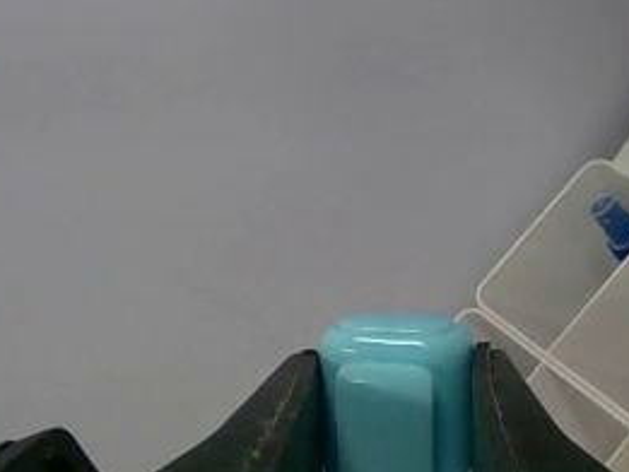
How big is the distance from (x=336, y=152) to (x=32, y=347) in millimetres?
223

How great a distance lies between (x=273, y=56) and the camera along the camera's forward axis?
0.612 meters

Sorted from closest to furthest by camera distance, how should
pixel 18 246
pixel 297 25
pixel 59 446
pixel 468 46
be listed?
pixel 59 446 → pixel 18 246 → pixel 297 25 → pixel 468 46

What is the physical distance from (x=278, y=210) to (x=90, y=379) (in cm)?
15.6

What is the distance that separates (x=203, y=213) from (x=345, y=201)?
0.096 metres

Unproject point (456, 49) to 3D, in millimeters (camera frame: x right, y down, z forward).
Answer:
(99, -129, 656)

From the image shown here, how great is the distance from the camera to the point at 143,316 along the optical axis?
60.7 centimetres

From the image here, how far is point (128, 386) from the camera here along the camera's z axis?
2.005 ft

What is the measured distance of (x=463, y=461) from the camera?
139mm

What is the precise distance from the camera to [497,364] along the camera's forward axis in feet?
0.444

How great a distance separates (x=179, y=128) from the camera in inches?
23.54

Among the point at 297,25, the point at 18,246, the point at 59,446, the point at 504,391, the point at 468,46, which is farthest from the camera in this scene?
the point at 468,46

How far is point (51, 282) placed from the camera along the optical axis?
585 mm

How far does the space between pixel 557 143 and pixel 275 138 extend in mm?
219

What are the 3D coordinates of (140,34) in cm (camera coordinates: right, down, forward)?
(-10.1, -11.9, 58.2)

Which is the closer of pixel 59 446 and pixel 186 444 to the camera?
pixel 59 446

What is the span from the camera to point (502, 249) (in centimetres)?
69.2

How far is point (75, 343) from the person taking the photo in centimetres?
59.5

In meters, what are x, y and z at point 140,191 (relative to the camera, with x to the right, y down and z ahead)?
(-0.103, -0.027, 0.595)

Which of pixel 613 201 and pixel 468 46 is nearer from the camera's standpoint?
pixel 613 201

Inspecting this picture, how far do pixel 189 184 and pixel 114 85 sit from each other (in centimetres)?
7.3

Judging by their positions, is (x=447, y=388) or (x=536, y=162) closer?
(x=447, y=388)
